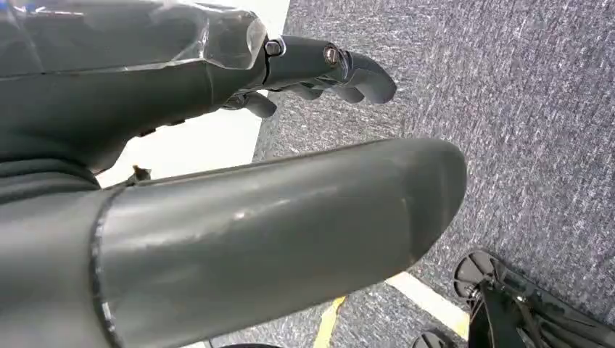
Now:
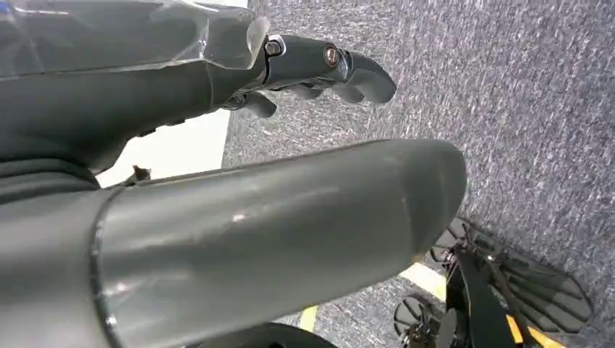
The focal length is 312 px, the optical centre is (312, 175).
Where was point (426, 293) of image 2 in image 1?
[447, 329]
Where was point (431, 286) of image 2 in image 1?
[454, 323]
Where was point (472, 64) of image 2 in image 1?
[509, 91]
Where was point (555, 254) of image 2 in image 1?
[596, 302]
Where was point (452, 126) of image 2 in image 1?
[483, 155]
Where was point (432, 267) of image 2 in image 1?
[455, 303]
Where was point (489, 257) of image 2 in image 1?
[519, 298]
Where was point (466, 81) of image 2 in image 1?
[501, 109]
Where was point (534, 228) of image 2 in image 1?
[572, 270]
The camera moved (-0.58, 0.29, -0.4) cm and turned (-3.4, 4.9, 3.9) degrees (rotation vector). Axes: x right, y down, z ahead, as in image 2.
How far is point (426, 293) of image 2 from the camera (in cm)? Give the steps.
Match in image 1: (447, 329)
Lens distortion: small
Without the rotation = (447, 329) rotated by (3.4, -4.9, -3.9) degrees = (422, 294)
Parallax in x = 422 − 426 = -4 px, too small to triangulate
Depth ≈ 58.7 cm
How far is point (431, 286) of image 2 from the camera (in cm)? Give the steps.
Match in image 1: (454, 323)
Lens distortion: small
Without the rotation = (454, 323) rotated by (3.4, -4.9, -3.9) degrees = (428, 288)
Parallax in x = 428 − 431 = -3 px, too small to triangulate
Depth ≈ 58.0 cm
